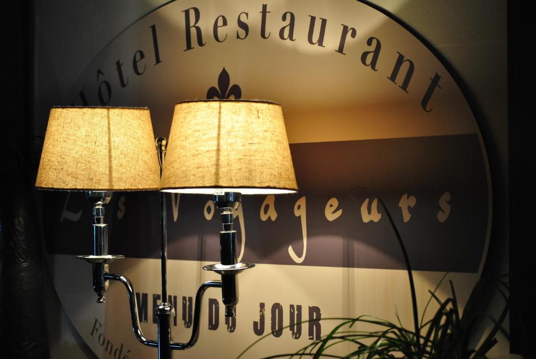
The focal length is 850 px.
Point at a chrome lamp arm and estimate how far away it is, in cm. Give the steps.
Location: (136, 317)
Edges: (104, 278), (199, 321)
Size in the image = sqrt((199 - 104)^2 + (321 - 278)^2) = 104 px
True size ≈ 16.2 cm
Depth = focal length * true size / size in the image = 850 * 16.2 / 104 = 132.4 cm
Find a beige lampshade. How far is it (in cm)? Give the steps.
Location: (227, 148)
Edges: (168, 147), (289, 150)
Size in the image = sqrt((289 - 168)^2 + (150 - 147)^2) = 121 px
True size ≈ 16.2 cm
Depth = focal length * true size / size in the image = 850 * 16.2 / 121 = 113.8 cm
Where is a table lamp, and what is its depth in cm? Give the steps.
Location: (183, 166)
Edges: (37, 185), (292, 173)
Size in the image = sqrt((292 - 37)^2 + (185 - 173)^2) = 255 px
True size ≈ 37.0 cm
Depth = focal length * true size / size in the image = 850 * 37.0 / 255 = 123.3 cm
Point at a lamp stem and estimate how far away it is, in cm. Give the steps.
Location: (163, 218)
Edges: (161, 137), (164, 301)
Size in the image = sqrt((164 - 161)^2 + (301 - 137)^2) = 164 px
True size ≈ 25.8 cm
Depth = focal length * true size / size in the image = 850 * 25.8 / 164 = 133.7 cm
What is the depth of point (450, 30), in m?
1.25
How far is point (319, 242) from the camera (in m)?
1.32
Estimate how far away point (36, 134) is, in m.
1.61
